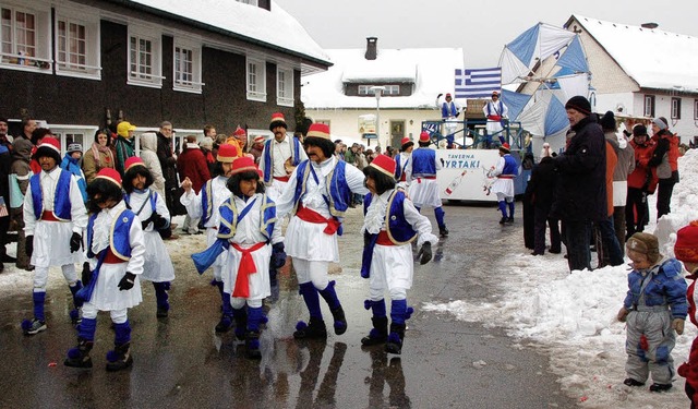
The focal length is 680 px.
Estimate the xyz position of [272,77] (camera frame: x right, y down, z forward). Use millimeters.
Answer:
(-2736, -4502, 24125)

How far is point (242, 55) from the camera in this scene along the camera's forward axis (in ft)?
72.3

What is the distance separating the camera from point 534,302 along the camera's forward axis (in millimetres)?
7375

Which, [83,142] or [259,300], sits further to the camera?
[83,142]

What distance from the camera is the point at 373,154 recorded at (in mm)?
25109

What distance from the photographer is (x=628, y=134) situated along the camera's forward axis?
49.6 feet

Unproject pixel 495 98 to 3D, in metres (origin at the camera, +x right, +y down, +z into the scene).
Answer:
(4.69, -3.38, 21.66)

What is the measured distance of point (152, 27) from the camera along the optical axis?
1752 centimetres

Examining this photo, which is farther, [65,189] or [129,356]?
[65,189]

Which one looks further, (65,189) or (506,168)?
(506,168)

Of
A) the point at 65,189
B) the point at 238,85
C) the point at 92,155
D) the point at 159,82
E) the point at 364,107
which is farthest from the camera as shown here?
the point at 364,107

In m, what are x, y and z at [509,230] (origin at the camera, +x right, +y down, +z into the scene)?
(3.60, 0.59, 15.18)

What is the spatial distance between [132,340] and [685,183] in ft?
46.7

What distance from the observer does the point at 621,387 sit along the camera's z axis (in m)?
5.23

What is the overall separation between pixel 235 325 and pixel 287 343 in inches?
34.5

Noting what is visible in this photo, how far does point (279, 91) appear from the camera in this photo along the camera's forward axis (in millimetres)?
25266

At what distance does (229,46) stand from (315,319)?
15535 millimetres

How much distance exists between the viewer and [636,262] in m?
5.20

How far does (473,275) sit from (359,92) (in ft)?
133

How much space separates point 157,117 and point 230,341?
1286 cm

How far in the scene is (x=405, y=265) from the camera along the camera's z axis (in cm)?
632

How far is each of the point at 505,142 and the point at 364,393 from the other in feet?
54.1

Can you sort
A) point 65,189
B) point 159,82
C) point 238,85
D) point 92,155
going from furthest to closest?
1. point 238,85
2. point 159,82
3. point 92,155
4. point 65,189
